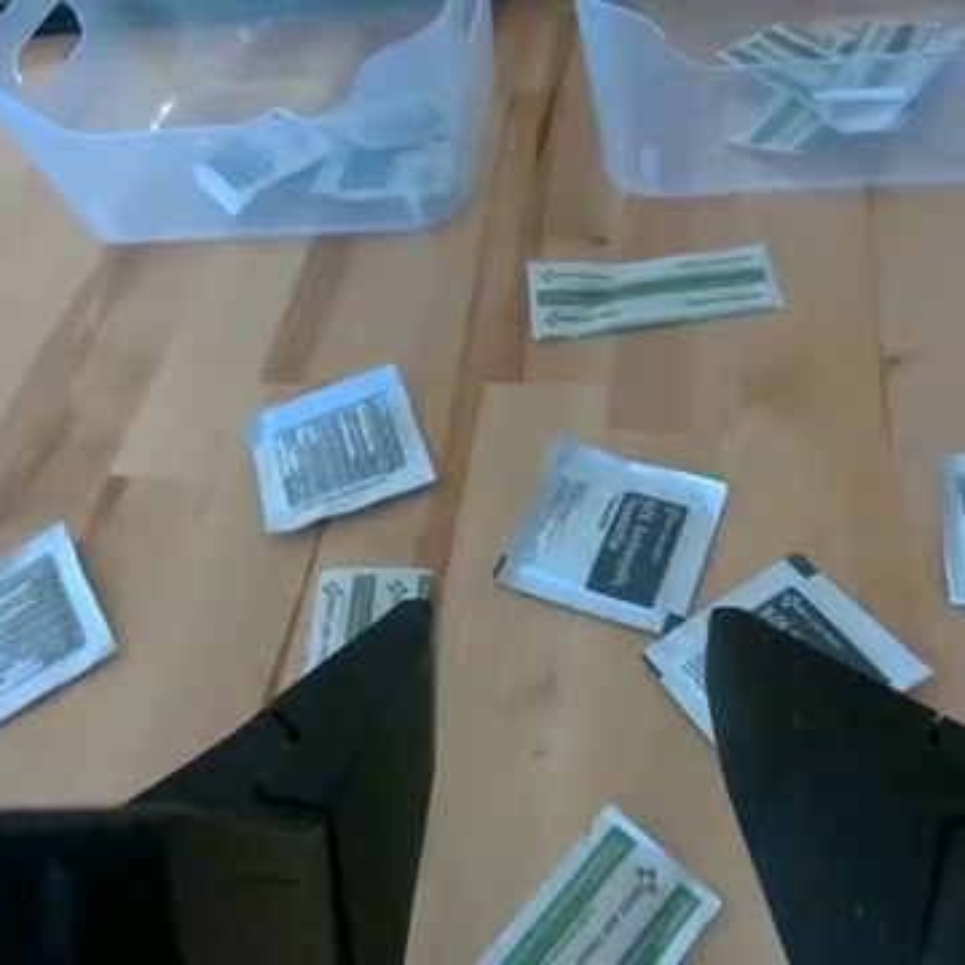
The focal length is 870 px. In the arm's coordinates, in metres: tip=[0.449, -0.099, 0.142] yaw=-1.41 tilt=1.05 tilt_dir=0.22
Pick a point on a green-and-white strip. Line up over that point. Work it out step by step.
Green-and-white strip: at (620, 910)
Where the gripper would land: (597, 909)
Offset right in the image ≈ 0.006 m
Offset up in the image ≈ -0.001 m
Image right, in the arm's axes = (cos(yaw), sin(yaw)) = (cos(-1.41), sin(-1.41)) = (0.160, -0.987)
Image up, in the arm's axes = (-sin(yaw), cos(yaw)) = (0.987, 0.160)
Move = offset right * image right + offset up * image up = 0.006 * (0.160, -0.987) + (-0.001) * (0.987, 0.160) = (0.000, -0.006) m
New position = tip + move = (0.449, -0.099) + (0.000, -0.006) = (0.449, -0.105) m
Length of the move = sqrt(0.000^2 + (-0.006)^2) = 0.006 m
Lined up before moving (within 0.02 m)? 0.006 < 0.02, so yes
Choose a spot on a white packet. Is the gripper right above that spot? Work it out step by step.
White packet: at (14, 620)
Where the gripper would land: (597, 909)
Offset right in the image ≈ -0.178 m
Offset up in the image ≈ 0.089 m
Image right, in the arm's axes = (cos(yaw), sin(yaw)) = (cos(-1.41), sin(-1.41)) = (0.160, -0.987)
Image up, in the arm's axes = (-sin(yaw), cos(yaw)) = (0.987, 0.160)
Move = offset right * image right + offset up * image up = -0.178 * (0.160, -0.987) + 0.089 * (0.987, 0.160) = (0.059, 0.190) m
New position = tip + move = (0.449, -0.099) + (0.059, 0.190) = (0.508, 0.091) m
Length of the move = sqrt(0.059^2 + 0.190^2) = 0.199 m
Lined up (within 0.02 m)? 0.199 >= 0.02, so no
